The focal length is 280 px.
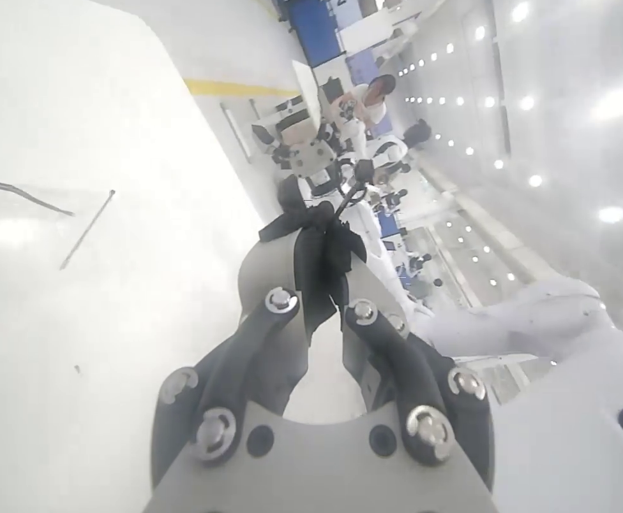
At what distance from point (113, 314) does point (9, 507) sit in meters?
0.16

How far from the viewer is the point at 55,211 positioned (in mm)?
320

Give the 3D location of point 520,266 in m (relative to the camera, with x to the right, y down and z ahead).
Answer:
(4.868, 0.203, 6.314)

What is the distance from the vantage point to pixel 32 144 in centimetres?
31.6

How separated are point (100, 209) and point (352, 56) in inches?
293.46

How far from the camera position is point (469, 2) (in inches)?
230.24

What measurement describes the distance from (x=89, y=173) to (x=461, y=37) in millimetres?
8715

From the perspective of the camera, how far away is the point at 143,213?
0.42m

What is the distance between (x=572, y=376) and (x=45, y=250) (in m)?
0.58

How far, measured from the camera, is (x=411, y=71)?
6.69 m

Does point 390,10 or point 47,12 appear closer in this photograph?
point 47,12

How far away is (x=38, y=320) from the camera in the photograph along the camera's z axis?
28.3 centimetres

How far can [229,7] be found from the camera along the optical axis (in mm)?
2954

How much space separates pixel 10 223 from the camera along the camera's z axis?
28.3 centimetres

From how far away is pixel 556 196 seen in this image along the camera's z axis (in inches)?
234.63

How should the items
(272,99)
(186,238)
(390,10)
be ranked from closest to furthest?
(186,238) → (272,99) → (390,10)

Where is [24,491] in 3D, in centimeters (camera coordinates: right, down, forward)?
(-22.1, 18.1, 24.9)

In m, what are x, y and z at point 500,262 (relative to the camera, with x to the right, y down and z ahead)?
(4.677, 0.120, 6.719)

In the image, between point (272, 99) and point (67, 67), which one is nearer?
point (67, 67)

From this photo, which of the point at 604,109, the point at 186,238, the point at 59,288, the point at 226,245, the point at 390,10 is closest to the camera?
the point at 59,288

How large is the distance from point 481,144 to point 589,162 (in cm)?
231.7

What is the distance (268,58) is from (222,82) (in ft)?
6.42

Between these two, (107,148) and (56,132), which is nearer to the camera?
(56,132)
